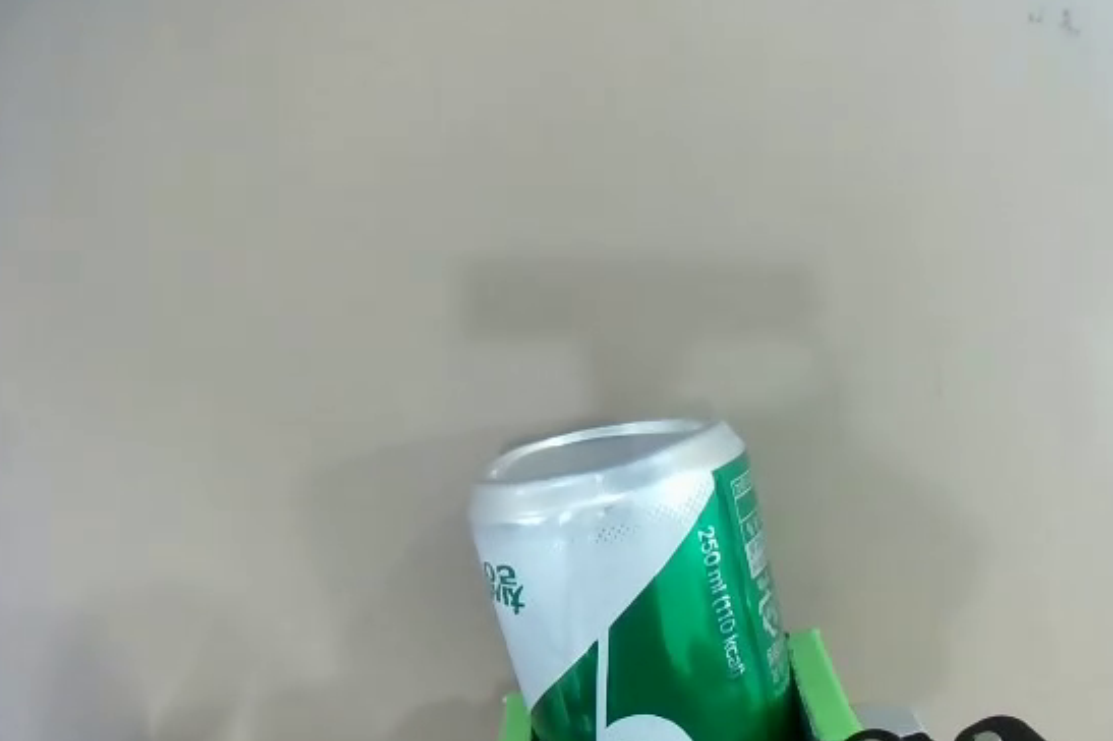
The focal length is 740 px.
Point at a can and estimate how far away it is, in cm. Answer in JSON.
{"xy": [617, 532], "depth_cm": 10.9}
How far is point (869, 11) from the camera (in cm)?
16.3
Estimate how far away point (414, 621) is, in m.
0.15
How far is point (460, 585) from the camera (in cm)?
15.7
